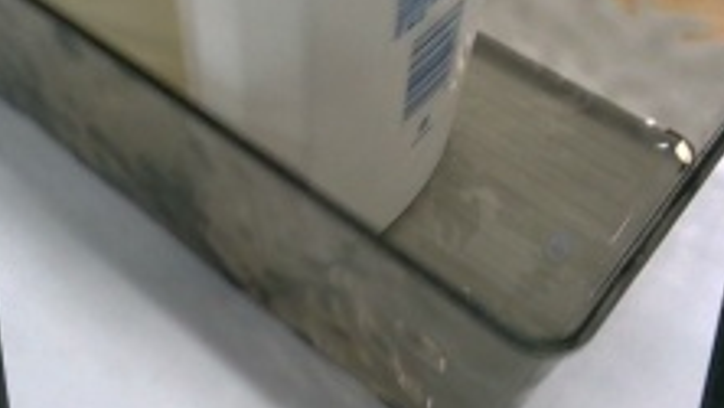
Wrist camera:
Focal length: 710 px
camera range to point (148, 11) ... 0.178m.
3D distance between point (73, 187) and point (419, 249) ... 0.119m.
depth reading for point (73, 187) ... 0.236m.
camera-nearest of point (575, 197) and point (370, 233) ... Point (370, 233).
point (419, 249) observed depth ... 0.233m.
